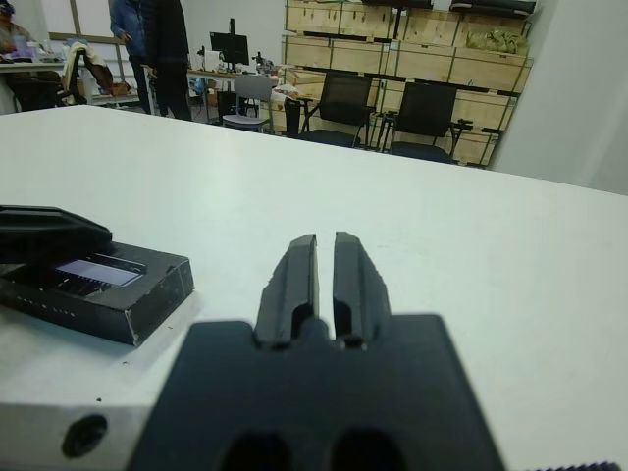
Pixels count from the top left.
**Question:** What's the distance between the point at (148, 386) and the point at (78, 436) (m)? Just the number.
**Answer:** 0.031

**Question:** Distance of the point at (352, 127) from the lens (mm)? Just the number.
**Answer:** 2877

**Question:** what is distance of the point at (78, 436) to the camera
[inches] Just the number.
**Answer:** 4.7

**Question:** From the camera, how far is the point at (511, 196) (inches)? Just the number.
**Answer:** 18.1

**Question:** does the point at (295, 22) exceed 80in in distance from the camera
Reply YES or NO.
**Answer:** YES

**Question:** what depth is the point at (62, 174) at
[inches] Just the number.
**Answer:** 14.1

